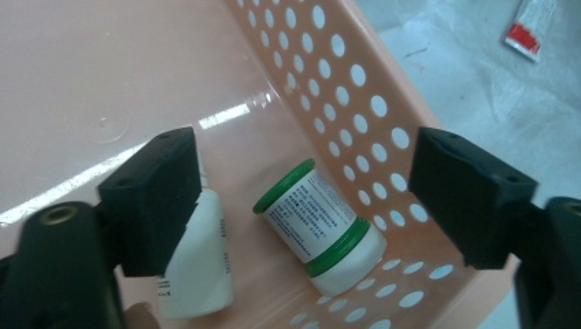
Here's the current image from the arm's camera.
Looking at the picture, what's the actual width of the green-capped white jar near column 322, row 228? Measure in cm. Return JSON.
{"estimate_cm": 3.3}
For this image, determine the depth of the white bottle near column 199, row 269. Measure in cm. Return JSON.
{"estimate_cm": 12.3}
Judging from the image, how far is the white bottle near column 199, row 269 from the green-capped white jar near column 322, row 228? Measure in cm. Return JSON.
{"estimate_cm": 5.4}
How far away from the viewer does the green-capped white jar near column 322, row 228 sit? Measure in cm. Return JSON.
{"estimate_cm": 12.9}
